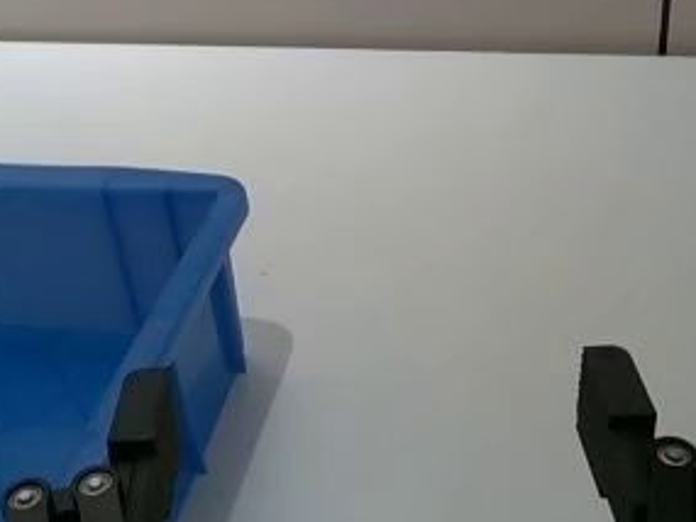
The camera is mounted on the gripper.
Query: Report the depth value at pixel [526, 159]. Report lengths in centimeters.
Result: 45.6
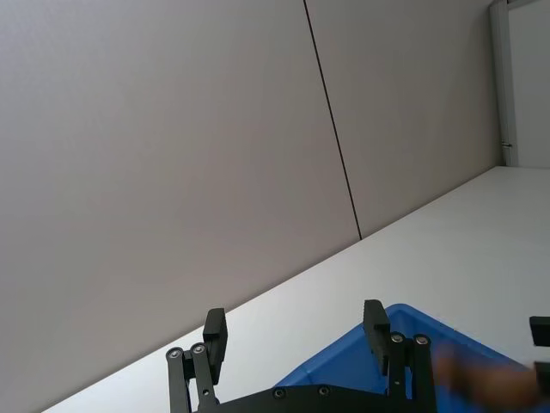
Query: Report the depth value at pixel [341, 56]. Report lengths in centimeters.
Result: 57.4
